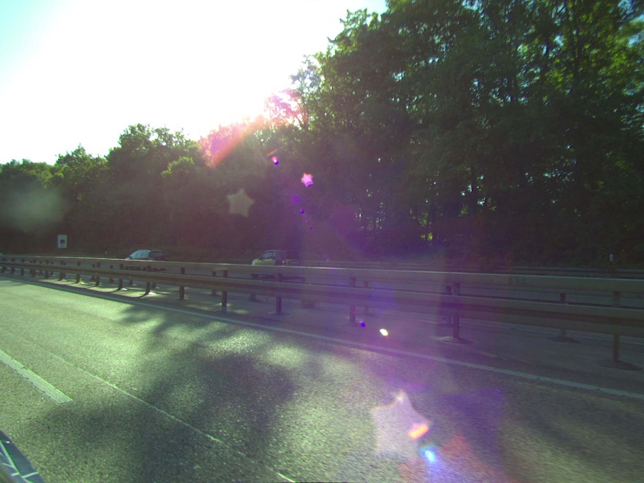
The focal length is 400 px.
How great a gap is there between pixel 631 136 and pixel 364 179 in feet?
44.7

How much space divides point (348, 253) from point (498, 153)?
39.1 ft

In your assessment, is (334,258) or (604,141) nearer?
(604,141)

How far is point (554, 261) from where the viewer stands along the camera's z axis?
20.5m

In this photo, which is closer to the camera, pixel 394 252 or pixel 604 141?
pixel 604 141

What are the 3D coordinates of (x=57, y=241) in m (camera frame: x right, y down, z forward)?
(-38.81, 0.03, 58.38)

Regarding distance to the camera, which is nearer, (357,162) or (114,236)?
(357,162)

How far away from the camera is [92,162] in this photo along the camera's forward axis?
58.5 meters

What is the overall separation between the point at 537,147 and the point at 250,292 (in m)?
16.0

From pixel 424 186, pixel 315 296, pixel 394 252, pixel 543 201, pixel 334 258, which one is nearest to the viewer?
pixel 315 296

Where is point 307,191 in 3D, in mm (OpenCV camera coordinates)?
(-940, -3198, 26329)

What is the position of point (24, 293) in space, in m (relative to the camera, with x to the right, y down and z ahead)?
(-10.05, 1.71, 13.44)

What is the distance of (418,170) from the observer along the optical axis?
825 inches

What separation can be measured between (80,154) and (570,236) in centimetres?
6428

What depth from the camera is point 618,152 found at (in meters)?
18.5

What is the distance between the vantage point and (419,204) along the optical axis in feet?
96.4

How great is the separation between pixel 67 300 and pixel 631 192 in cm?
2190

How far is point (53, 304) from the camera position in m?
10.7

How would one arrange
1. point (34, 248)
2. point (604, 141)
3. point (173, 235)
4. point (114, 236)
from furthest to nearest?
point (34, 248) → point (114, 236) → point (173, 235) → point (604, 141)

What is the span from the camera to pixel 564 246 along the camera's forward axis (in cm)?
2279

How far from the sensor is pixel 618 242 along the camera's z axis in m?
18.2

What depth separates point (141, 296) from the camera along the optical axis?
12.6 meters

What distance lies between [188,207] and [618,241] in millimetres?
30720
